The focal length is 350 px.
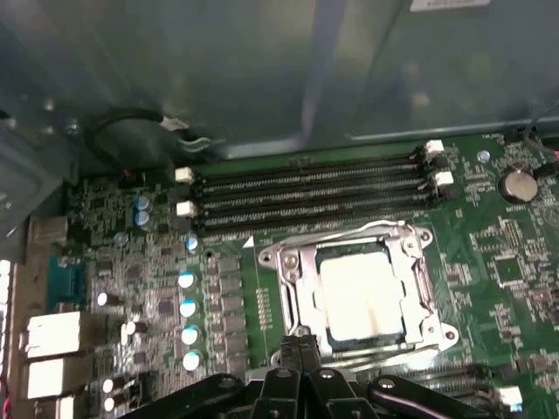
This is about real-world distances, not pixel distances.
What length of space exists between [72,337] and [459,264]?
206 mm

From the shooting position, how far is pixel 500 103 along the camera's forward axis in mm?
196

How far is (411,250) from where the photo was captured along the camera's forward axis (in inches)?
7.68

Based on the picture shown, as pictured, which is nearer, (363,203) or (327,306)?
(327,306)

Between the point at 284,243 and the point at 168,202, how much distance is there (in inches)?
2.88

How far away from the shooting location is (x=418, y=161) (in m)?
0.211

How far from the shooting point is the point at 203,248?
199 mm

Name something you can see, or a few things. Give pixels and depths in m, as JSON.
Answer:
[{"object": "cpu", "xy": [363, 297], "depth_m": 0.186}, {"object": "green motherboard", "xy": [498, 262], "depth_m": 0.202}]

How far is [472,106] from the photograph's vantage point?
0.196 meters

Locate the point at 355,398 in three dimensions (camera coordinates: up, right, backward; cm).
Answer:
(-5.0, 2.1, -9.2)

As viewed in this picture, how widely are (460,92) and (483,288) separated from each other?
0.110 metres

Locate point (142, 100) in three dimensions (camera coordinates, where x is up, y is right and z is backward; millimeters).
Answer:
(51, -61, -155)

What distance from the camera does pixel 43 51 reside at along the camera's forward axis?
11.9 centimetres

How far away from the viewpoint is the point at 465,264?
0.658ft

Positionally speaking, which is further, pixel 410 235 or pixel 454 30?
pixel 410 235

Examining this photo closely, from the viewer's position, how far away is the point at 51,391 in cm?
15.0

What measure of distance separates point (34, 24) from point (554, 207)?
276 millimetres

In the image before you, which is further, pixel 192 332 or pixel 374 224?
pixel 374 224
